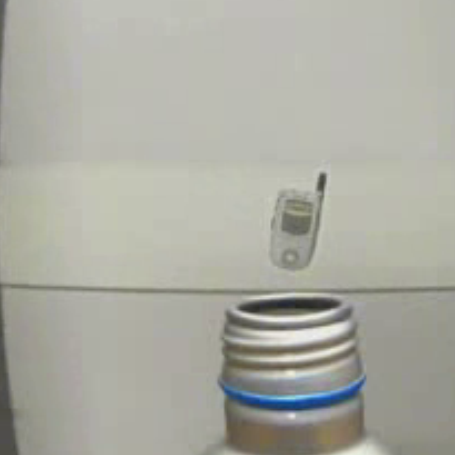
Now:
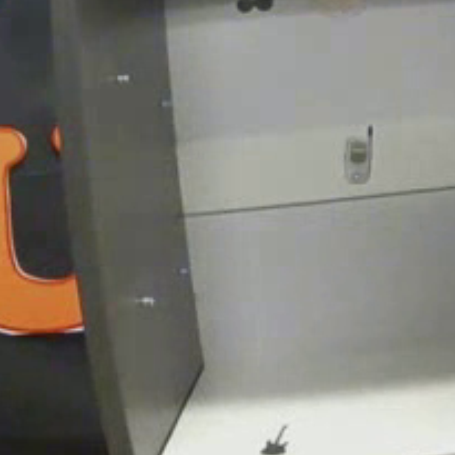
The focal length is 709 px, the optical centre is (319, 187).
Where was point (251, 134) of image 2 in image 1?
[124, 164]
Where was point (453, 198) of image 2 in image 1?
[445, 306]
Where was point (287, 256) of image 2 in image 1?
[157, 374]
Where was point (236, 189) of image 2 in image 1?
[88, 253]
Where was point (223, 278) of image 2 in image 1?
[53, 395]
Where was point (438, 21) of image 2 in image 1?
out of view
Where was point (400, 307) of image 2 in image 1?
out of view
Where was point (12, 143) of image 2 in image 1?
out of view
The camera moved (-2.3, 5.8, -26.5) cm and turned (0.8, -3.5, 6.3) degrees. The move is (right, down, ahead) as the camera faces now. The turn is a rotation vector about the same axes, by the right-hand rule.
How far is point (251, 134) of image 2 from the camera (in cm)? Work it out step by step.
Match in image 1: (124, 164)
Lens distortion: too large to triangulate
Estimated depth ≈ 63.9 cm
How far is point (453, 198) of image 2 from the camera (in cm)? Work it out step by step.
Match in image 1: (445, 306)
Lens distortion: too large to triangulate
Estimated depth ≈ 64.0 cm
